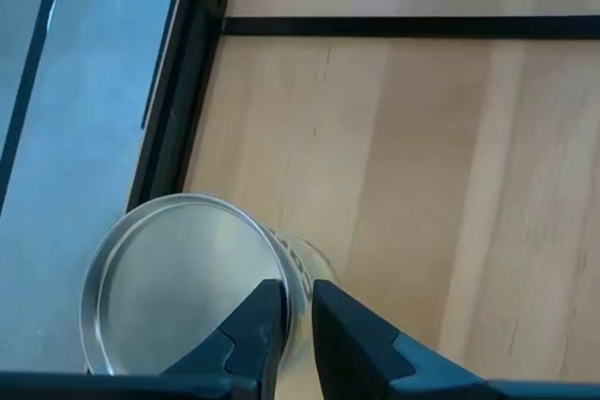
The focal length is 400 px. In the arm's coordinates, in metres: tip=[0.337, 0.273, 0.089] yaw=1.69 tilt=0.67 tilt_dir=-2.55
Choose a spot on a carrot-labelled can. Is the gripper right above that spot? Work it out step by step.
Carrot-labelled can: pixel (181, 291)
Spot straight below the gripper: (342, 309)
Gap right in the picture ≈ -0.034 m
Gap up in the picture ≈ 0.003 m
Picture right, in the arm's axes = (cos(yaw), sin(yaw)) = (cos(1.69), sin(1.69)) = (-0.119, 0.993)
Picture up, in the arm's axes = (-sin(yaw), cos(yaw)) = (-0.993, -0.119)
Move = gap right · picture right + gap up · picture up = -0.034 · (-0.119, 0.993) + 0.003 · (-0.993, -0.119) = (0.001, -0.034) m
Goal = tip + move = (0.337, 0.273) + (0.001, -0.034) = (0.338, 0.239) m
Length of the move = √(0.001² + (-0.034)²) = 0.034 m
Lined up (within 0.02 m)? 0.034 ≥ 0.02, so no
